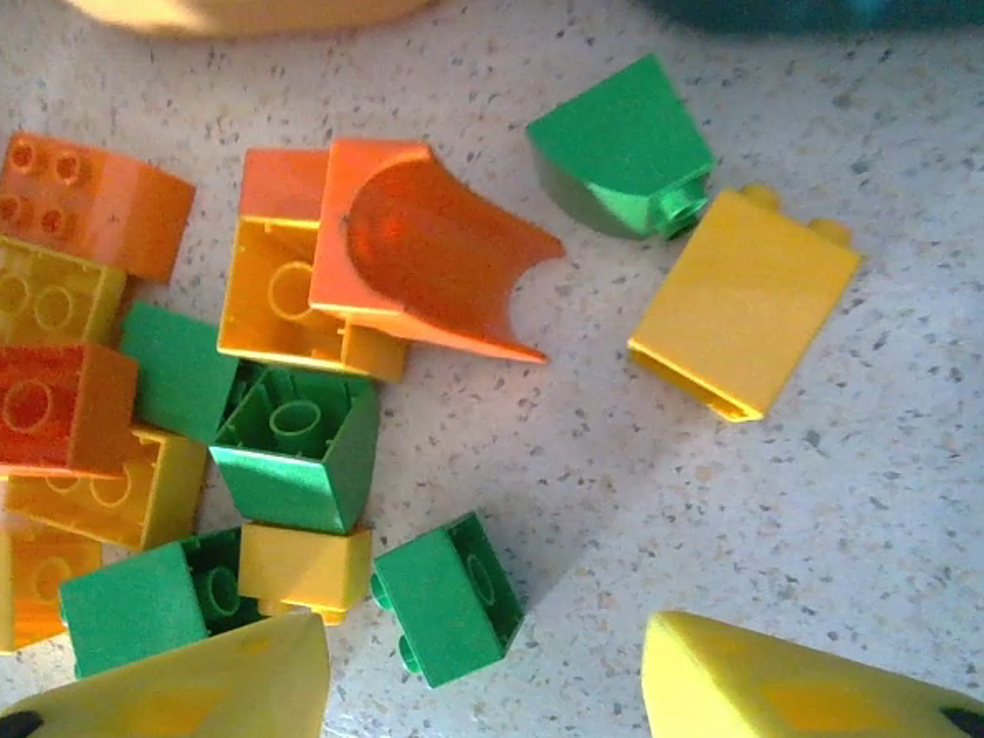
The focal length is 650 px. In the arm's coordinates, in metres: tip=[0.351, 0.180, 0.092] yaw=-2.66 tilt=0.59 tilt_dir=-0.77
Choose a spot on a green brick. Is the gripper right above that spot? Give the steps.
Green brick: pixel (444, 583)
Spot straight below the gripper: (544, 564)
Error right in the picture ≈ -0.019 m
Error up in the picture ≈ 0.001 m
Picture right, in the arm's axes = (cos(yaw), sin(yaw)) = (cos(-2.66), sin(-2.66)) = (-0.886, -0.463)
Picture up, in the arm's axes = (-sin(yaw), cos(yaw)) = (0.463, -0.886)
Move = error right · picture right + error up · picture up = -0.019 · (-0.886, -0.463) + 0.001 · (0.463, -0.886) = (0.017, 0.008) m
Target = tip + move = (0.351, 0.180) + (0.017, 0.008) = (0.368, 0.188) m
Distance to move = √(0.017² + 0.008²) = 0.019 m
Lined up (within 0.02 m)? 0.019 < 0.02, so yes
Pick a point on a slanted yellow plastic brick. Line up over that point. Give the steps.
Slanted yellow plastic brick: pixel (756, 282)
Spot straight below the gripper: (544, 564)
Error right in the picture ≈ 0.049 m
Error up in the picture ≈ 0.063 m
Picture right, in the arm's axes = (cos(yaw), sin(yaw)) = (cos(-2.66), sin(-2.66)) = (-0.886, -0.463)
Picture up, in the arm's axes = (-sin(yaw), cos(yaw)) = (0.463, -0.886)
Move = error right · picture right + error up · picture up = 0.049 · (-0.886, -0.463) + 0.063 · (0.463, -0.886) = (-0.014, -0.079) m
Target = tip + move = (0.351, 0.180) + (-0.014, -0.079) = (0.337, 0.101) m
Distance to move = √((-0.014)² + (-0.079)²) = 0.080 m
Lined up before the move (within 0.02 m)? 0.080 ≥ 0.02, so no
